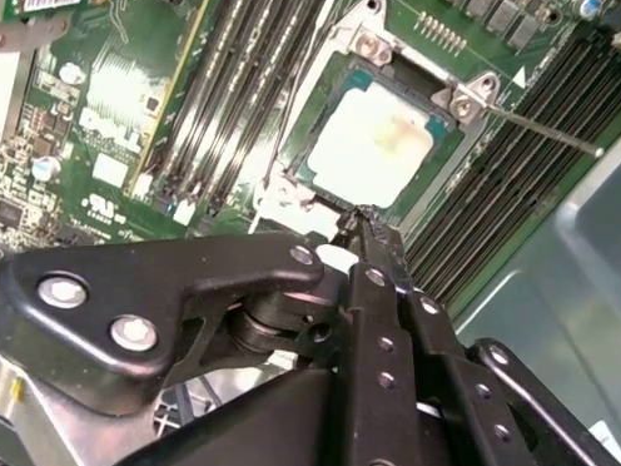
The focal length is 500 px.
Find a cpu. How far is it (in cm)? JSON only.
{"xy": [378, 144], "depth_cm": 21.0}
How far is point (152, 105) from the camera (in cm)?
21.0
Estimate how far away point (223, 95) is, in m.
0.204
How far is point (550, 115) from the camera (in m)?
0.210
